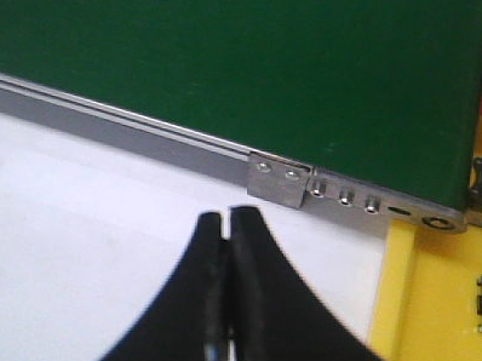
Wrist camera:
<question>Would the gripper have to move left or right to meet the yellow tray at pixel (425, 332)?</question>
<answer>Right</answer>
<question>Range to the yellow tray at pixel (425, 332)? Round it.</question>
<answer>Roughly 33 cm</answer>
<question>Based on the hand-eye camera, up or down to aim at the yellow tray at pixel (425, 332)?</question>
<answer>Down</answer>
